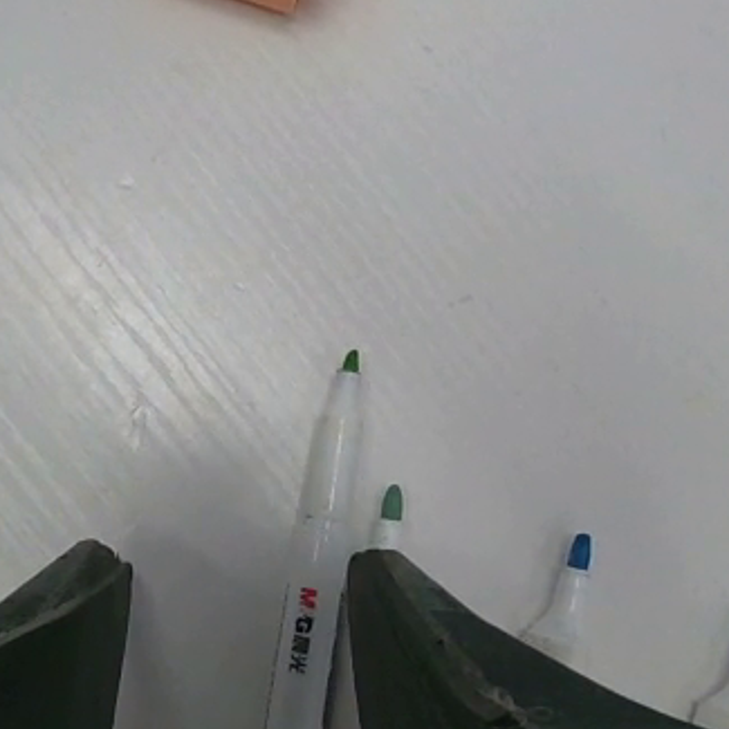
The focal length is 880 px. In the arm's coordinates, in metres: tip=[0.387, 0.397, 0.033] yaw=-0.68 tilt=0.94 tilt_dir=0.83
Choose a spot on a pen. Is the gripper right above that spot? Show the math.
Pen: pixel (317, 552)
Spot straight below the gripper: (229, 561)
Offset right in the picture ≈ 0.017 m
Offset up in the picture ≈ 0.002 m
Picture right, in the arm's axes = (cos(yaw), sin(yaw)) = (cos(-0.68), sin(-0.68)) = (0.778, -0.629)
Picture up, in the arm's axes = (-sin(yaw), cos(yaw)) = (0.629, 0.778)
Move = offset right × picture right + offset up × picture up = 0.017 × (0.778, -0.629) + 0.002 × (0.629, 0.778) = (0.014, -0.009) m
Goal = tip + move = (0.387, 0.397) + (0.014, -0.009) = (0.401, 0.388) m
Distance to move = √(0.014² + (-0.009)²) = 0.017 m
Lined up (within 0.02 m)? 0.017 < 0.02, so yes
